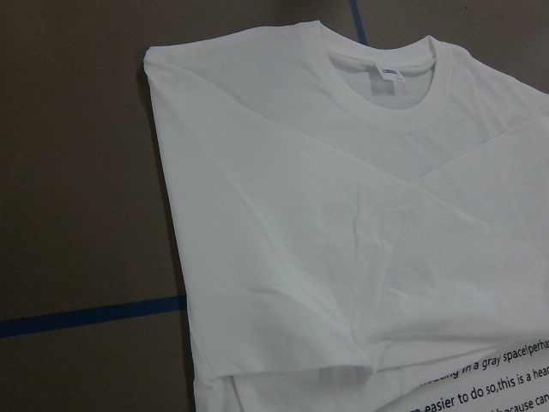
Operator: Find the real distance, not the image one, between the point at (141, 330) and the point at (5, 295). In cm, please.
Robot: The segment joining the point at (141, 330) and the point at (5, 295) has a length of 8.5 centimetres.
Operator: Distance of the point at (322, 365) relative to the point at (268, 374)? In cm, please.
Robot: Measured in 3D, the distance from the point at (268, 374) to the point at (322, 365) is 4.0 centimetres.
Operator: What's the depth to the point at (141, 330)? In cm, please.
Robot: The camera sees the point at (141, 330) at a depth of 26.8 centimetres.
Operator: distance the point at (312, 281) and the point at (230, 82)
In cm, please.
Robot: The vector from the point at (312, 281) to the point at (230, 82) has a length of 18.7 centimetres.
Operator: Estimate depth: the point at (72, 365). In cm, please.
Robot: From where the picture was taken, the point at (72, 365) is about 24.8 centimetres away.
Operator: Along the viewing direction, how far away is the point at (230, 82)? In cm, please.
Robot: Relative to the camera, the point at (230, 82) sits at a depth of 35.5 centimetres.
